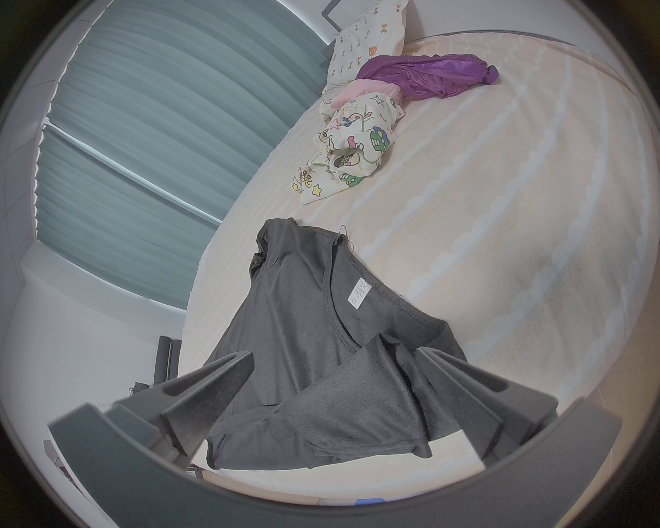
does the point at x=414, y=411 exceed 7.7 inches in distance from the camera
Answer: no
does the point at x=314, y=248 exceed 6 inches in distance from the camera
Answer: yes
does the point at x=392, y=238 exceed 20 inches in distance from the camera
Answer: no
does the point at x=236, y=117 exceed 20 inches in distance from the camera
Answer: yes
does the point at x=190, y=263 exceed 100 inches in distance from the camera
Answer: no
does the point at x=320, y=270 exceed 5 inches in distance from the camera
Answer: yes
Estimate the camera's range to the point at x=460, y=351. Use a full sentence.
Answer: The camera is separated from the point at x=460, y=351 by 4.4 inches.
